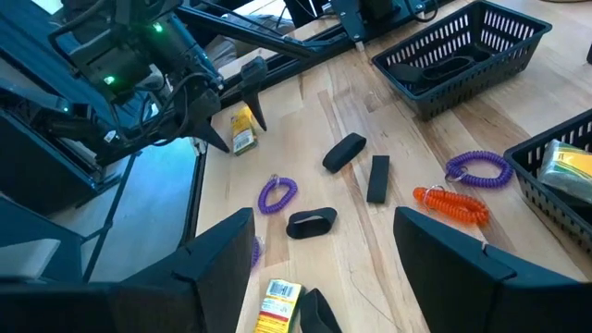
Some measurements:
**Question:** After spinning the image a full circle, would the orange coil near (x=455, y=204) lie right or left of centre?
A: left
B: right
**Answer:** B

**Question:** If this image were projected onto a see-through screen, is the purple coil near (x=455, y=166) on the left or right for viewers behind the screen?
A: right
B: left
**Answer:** B

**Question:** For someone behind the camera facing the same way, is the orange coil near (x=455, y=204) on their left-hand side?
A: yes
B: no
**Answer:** B

